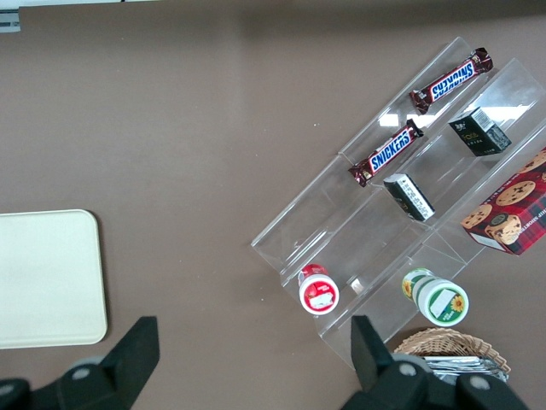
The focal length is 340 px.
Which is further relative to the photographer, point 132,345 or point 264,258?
point 264,258

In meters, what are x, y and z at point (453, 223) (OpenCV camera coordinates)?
(0.251, 0.030, 0.488)

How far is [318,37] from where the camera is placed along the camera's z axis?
0.60 m

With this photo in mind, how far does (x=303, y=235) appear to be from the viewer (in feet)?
2.06

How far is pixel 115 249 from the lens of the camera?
62.1 centimetres

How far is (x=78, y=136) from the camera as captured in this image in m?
0.61

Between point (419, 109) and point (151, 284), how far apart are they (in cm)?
56.5

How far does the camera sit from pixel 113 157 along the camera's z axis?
610mm

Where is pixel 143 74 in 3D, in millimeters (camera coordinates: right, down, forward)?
(-237, -226, 601)

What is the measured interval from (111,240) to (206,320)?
0.747 feet

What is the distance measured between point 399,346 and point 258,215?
0.36m

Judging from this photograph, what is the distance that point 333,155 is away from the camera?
24.31 inches

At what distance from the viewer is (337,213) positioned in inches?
24.41

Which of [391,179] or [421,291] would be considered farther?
[391,179]

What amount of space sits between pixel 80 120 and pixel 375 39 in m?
0.54

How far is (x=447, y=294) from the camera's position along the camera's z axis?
381 millimetres

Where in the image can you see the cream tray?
(48,282)

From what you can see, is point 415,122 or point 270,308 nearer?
point 415,122
